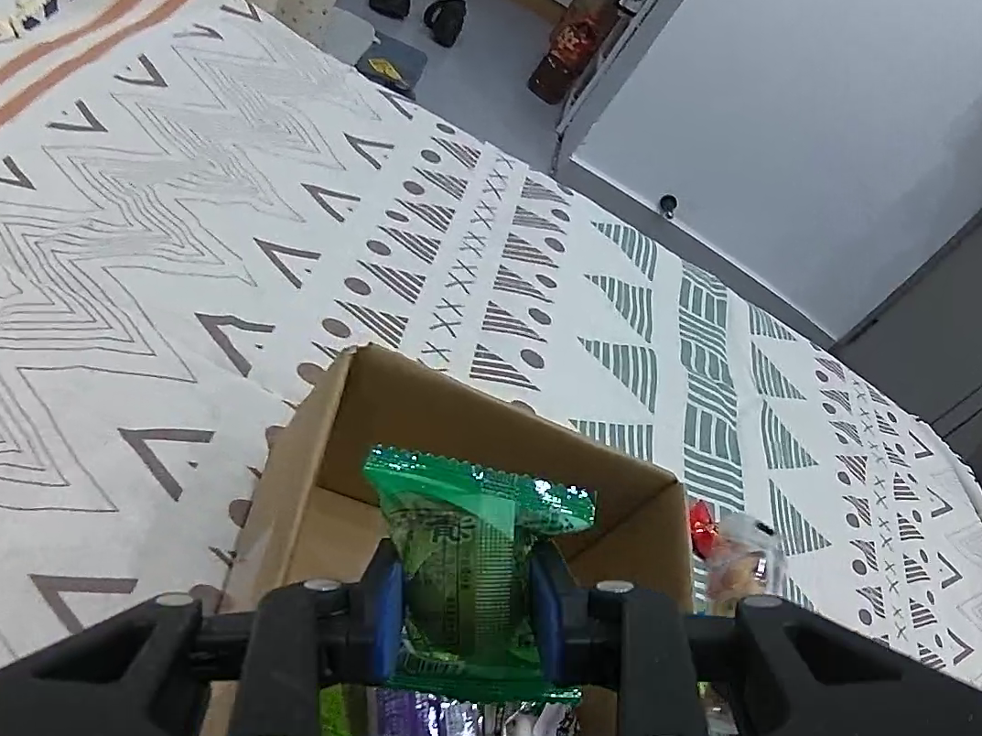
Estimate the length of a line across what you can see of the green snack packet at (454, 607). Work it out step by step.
Physical size ≈ 4.9 cm
Edges: (436, 693), (484, 466)
Size in pixels = sqrt((484 - 436)^2 + (693 - 466)^2) = 232 px
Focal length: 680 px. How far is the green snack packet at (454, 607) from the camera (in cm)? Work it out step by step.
Depth = focal length * physical size / size in pixels = 680 * 4.9 / 232 = 14.4 cm
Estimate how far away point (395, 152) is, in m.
0.525
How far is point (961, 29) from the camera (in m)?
1.020
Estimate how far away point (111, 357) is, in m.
0.298
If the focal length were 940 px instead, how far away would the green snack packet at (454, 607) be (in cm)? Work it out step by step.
Depth = focal length * physical size / size in pixels = 940 * 4.9 / 232 = 19.9 cm
